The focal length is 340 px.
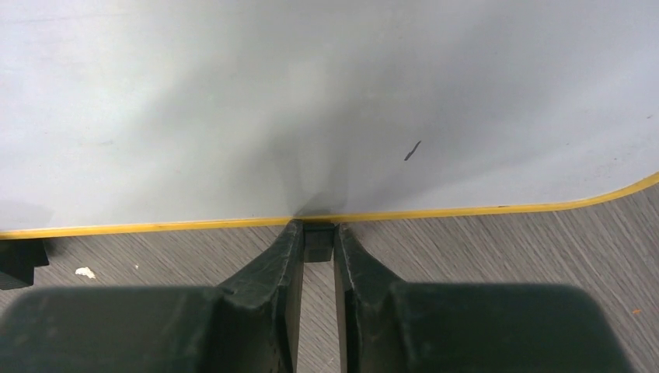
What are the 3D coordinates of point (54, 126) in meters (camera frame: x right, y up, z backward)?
(-0.121, 0.029, -0.148)

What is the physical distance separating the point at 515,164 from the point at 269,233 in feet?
0.427

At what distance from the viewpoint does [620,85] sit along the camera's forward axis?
0.484ft

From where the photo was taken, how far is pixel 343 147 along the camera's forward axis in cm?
15.9

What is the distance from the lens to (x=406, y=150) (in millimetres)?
162

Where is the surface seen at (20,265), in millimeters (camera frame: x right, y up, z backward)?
(-144, -35, -157)

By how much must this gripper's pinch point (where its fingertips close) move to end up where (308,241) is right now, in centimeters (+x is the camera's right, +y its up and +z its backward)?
(-0.5, -0.7, -2.0)

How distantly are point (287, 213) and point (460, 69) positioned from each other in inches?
4.16

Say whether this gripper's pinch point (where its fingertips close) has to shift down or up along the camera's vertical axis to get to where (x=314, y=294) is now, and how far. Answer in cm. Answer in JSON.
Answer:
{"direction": "down", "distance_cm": 4.0}

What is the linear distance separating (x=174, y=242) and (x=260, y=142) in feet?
0.232

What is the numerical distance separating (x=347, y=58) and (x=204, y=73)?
0.059 meters

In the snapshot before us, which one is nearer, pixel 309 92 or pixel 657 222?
pixel 309 92

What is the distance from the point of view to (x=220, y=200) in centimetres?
17.1

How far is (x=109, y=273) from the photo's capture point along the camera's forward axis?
17.6 cm

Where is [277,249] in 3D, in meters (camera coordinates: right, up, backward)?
(-0.015, -0.019, -0.109)

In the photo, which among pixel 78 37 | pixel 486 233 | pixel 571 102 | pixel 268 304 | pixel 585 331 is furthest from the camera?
pixel 486 233

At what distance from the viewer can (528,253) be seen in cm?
18.6

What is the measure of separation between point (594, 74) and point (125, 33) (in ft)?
0.642

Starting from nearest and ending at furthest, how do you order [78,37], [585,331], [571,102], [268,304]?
[585,331] → [268,304] → [78,37] → [571,102]

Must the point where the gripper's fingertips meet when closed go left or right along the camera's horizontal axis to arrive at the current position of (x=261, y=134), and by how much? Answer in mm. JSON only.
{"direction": "left", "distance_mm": 26}

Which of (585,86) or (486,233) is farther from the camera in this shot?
(486,233)

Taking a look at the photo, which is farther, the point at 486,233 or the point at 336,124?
the point at 486,233

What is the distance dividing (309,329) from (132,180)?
12.3 cm

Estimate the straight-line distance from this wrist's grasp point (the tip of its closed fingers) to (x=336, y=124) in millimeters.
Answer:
49

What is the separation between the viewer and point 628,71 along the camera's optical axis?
0.474 ft

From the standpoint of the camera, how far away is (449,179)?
0.562ft

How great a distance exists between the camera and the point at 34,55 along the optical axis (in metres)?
0.132
